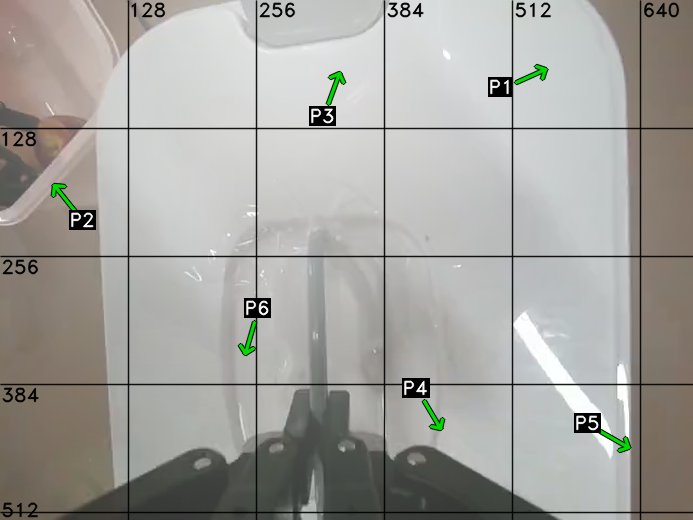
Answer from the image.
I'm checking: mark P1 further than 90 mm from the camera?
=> yes
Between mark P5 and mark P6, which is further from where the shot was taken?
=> mark P5
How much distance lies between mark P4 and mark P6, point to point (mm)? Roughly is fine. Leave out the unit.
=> 95
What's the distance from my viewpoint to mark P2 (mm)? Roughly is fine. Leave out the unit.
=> 390
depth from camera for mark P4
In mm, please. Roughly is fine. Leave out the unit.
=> 178
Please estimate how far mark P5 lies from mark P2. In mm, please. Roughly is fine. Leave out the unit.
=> 500
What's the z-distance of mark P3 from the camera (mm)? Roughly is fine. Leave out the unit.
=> 176
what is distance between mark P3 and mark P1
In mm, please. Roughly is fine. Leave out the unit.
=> 81
